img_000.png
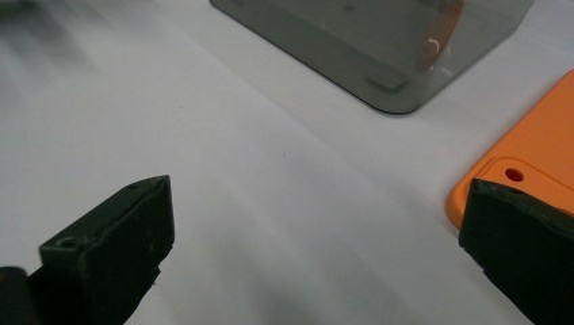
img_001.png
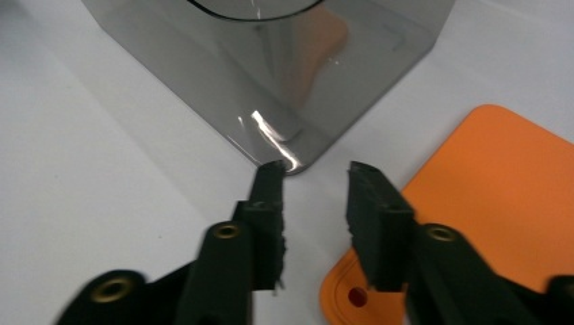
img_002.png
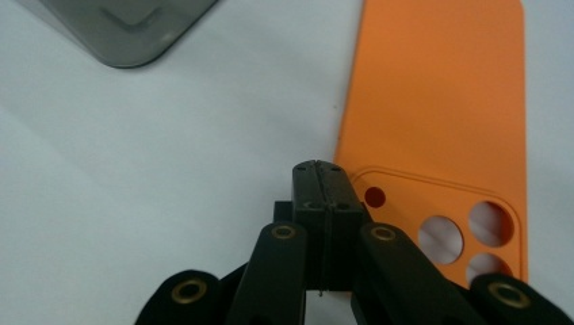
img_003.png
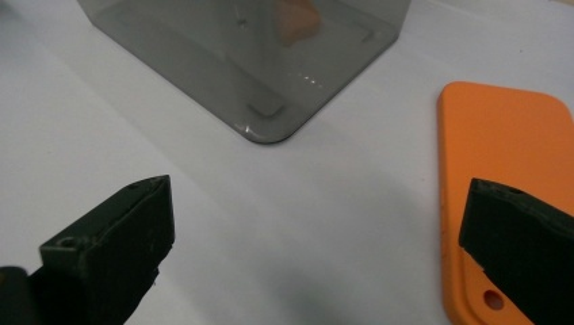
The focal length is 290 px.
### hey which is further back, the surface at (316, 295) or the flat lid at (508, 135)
flat lid at (508, 135)

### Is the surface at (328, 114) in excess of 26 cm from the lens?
no

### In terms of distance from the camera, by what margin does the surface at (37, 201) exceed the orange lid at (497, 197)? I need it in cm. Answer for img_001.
2.4

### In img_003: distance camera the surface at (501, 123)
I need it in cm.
17.5

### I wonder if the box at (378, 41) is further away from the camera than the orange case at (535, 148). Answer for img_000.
yes

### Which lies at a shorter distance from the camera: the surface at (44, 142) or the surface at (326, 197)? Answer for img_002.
surface at (326, 197)

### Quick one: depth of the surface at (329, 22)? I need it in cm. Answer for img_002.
14.4

